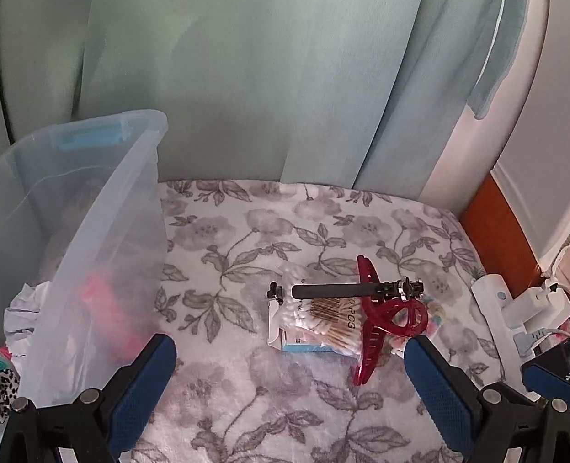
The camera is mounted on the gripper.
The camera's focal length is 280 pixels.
Operator: Tell me how far into the scene the surface at [316, 434] sits, measured from the camera.
Robot: 193 millimeters
Operator: Tell me how far into the scene the surface at [100, 327] sits, measured from the camera.
Robot: 146 millimeters
Operator: Tell me how far into the scene the surface at [107, 244] sits, measured from the camera.
Robot: 151 millimeters
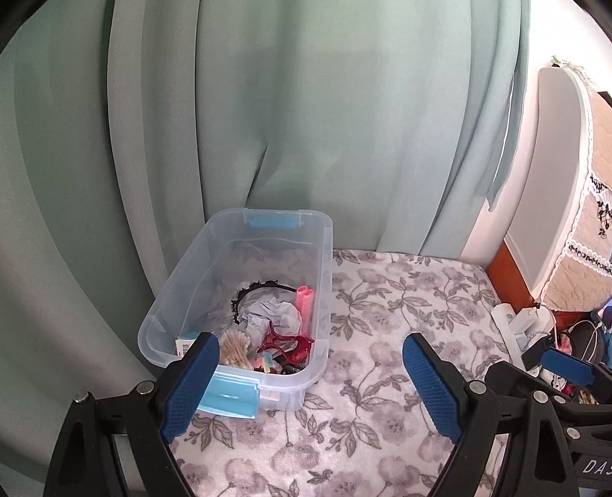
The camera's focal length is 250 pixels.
Operator: Tell me how far into the scene the black headband at pixel [240, 294] sits, measured from the camera.
Robot: 488 millimeters
Operator: Tell me how far into the scene the surface at [440, 197] sits, measured from the camera.
Robot: 454 millimeters
Operator: Tell me how far into the scene the pink hair roller at pixel [306, 301] sits, measured from the camera.
Robot: 360 millimeters
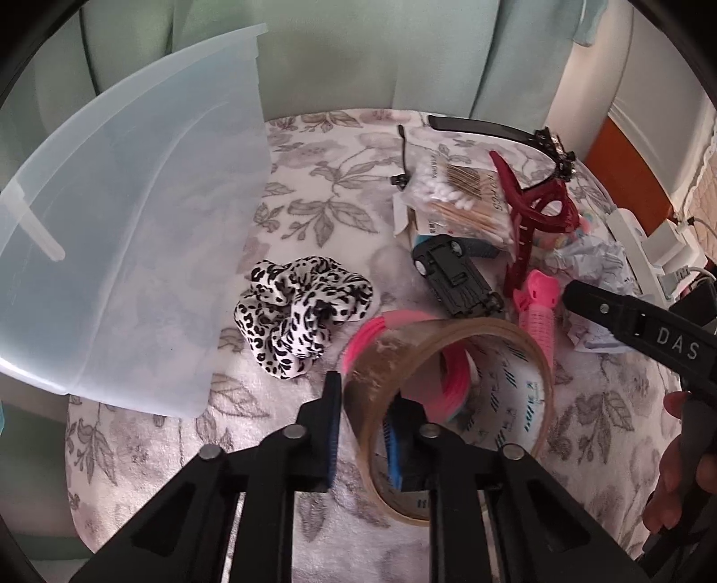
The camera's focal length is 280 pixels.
Operator: Tell me how far into the scene the pink coil at pixel [452, 372] sits, measured from the camera.
Robot: 135 millimeters
Operator: Tell me how far into the scene the leopard scrunchie at pixel [300, 310] sits, measured from the camera.
Robot: 123 millimeters
Operator: Tell me how far into the scene the black headband at pixel [501, 135] sits, measured from the camera.
Robot: 107 millimeters
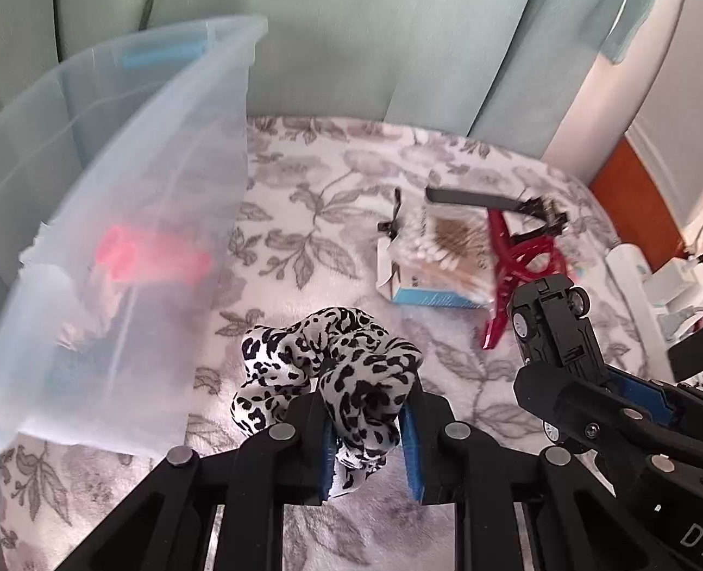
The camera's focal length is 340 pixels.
Operator: Tell me how far into the scene the surface at [287, 495] sits, measured from the camera.
Robot: 65 millimeters
Operator: Tell me how far into the scene the spotted scrunchie at pixel [332, 360] sits, measured from the camera.
Robot: 112 millimeters
Operator: Tell me how far into the scene the surface at [115, 393] sits, measured from the camera.
Robot: 101 millimeters
